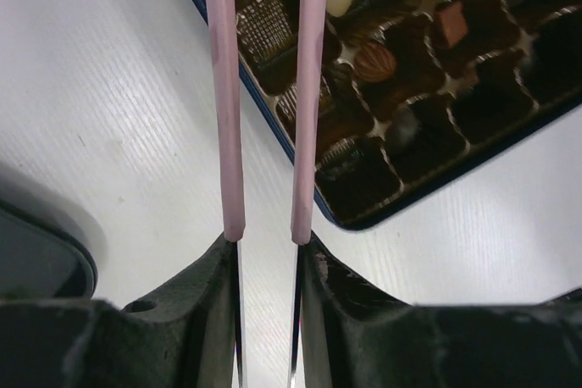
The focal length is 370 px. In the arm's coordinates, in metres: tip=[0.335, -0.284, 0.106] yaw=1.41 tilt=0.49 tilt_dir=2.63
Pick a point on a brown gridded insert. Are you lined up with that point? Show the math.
Brown gridded insert: pixel (406, 124)
Spot straight below the gripper: (242, 154)
Offset right in the image ≈ 0.096 m
Offset up in the image ≈ 0.022 m
Image right, in the arm's axes = (cos(yaw), sin(yaw)) = (cos(1.41), sin(1.41)) = (0.160, 0.987)
Image up, in the arm's axes = (-sin(yaw), cos(yaw)) = (-0.987, 0.160)
Move = offset right · image right + offset up · image up = 0.096 · (0.160, 0.987) + 0.022 · (-0.987, 0.160) = (-0.006, 0.098) m
Goal = tip + move = (0.335, -0.284) + (-0.006, 0.098) = (0.329, -0.186) m
Length of the move = √((-0.006)² + 0.098²) = 0.098 m
Lined up (within 0.02 m)? 0.098 ≥ 0.02, so no
